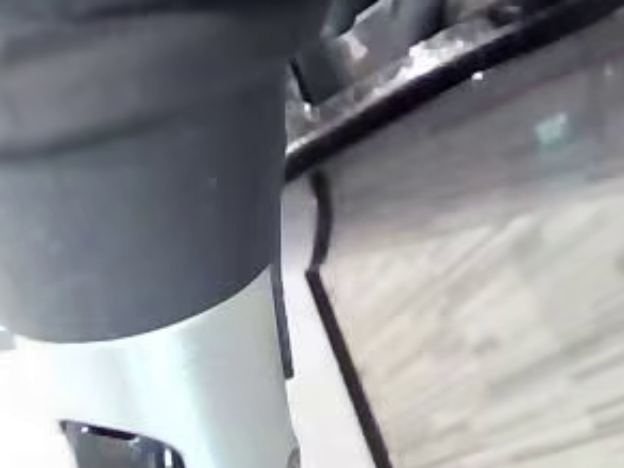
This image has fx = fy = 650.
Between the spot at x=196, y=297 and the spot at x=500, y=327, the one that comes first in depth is the spot at x=196, y=297.
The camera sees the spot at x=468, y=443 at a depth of 49 inches.
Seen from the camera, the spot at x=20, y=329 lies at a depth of 3 inches.
